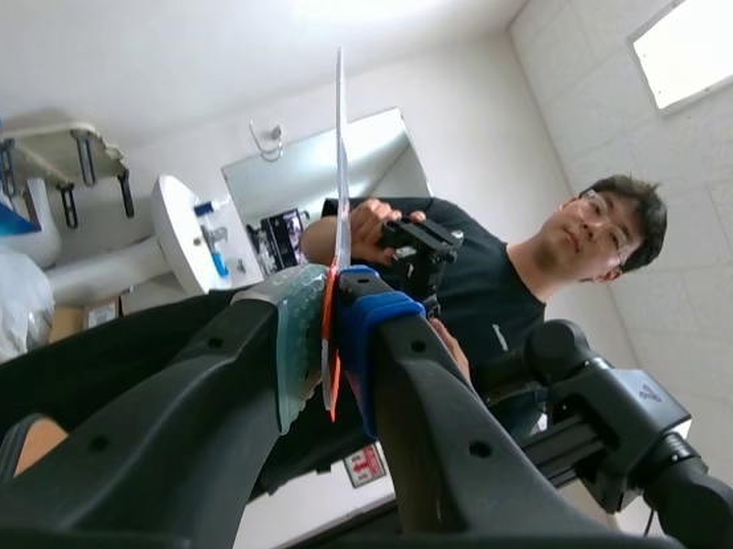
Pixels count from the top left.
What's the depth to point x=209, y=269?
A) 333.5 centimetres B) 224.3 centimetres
B
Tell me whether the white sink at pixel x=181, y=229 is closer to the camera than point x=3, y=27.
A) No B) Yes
A
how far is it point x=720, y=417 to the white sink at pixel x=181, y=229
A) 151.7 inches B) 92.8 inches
B
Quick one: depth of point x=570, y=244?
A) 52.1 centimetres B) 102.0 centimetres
B
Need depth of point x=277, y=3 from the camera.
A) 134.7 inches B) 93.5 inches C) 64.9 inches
C
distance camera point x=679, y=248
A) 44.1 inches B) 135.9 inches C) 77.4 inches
C
